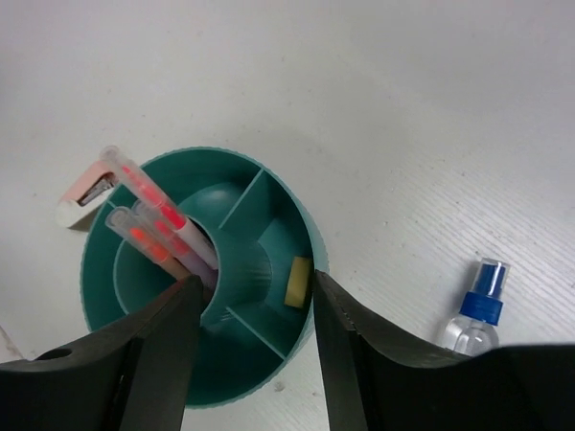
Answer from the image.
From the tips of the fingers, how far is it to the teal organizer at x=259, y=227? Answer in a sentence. The teal organizer sits 11.2 cm from the gripper's fingertips.
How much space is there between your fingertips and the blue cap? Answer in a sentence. The gap between the jaw tips and the blue cap is about 16.4 cm.
